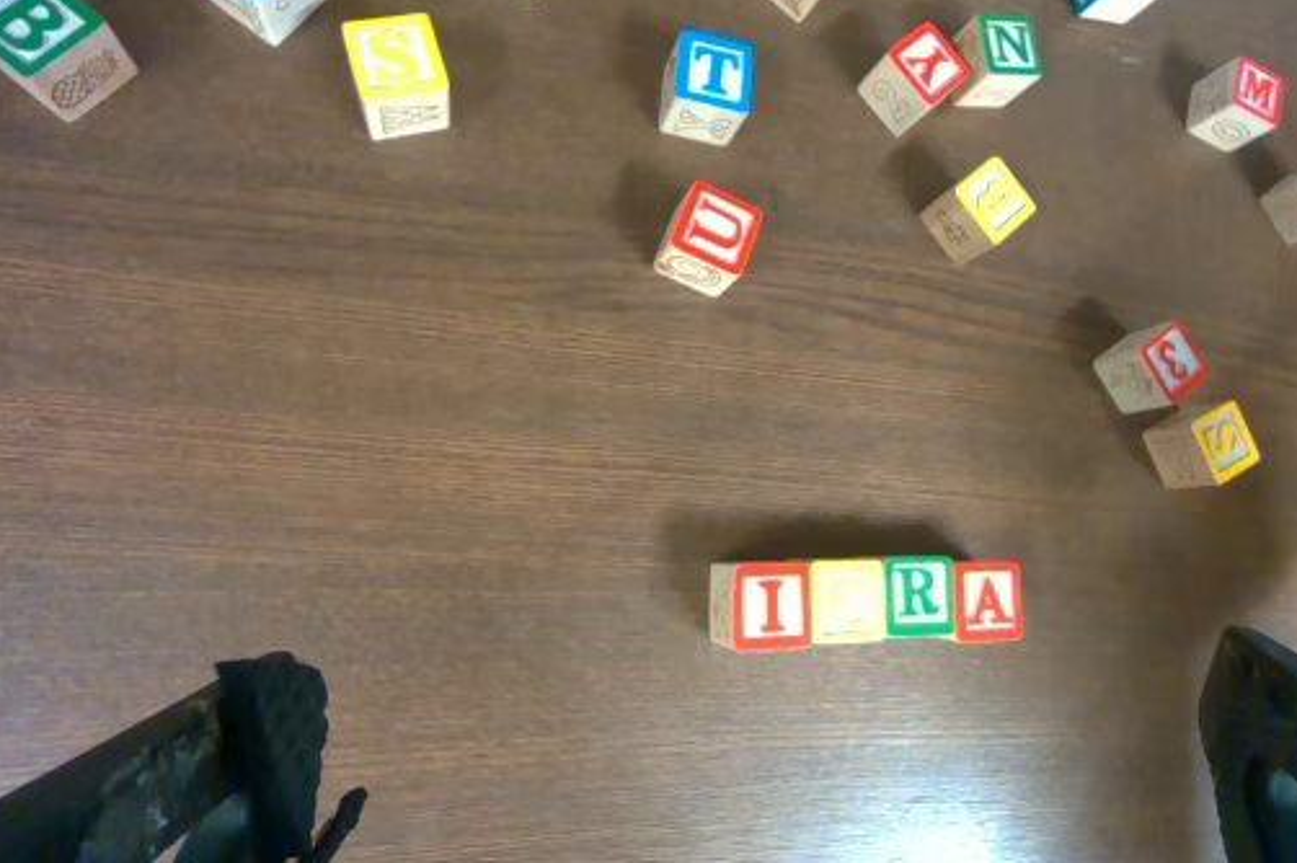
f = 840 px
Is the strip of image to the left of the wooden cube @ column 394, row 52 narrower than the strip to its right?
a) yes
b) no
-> a
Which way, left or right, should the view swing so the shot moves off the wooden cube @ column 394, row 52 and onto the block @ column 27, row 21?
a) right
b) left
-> b
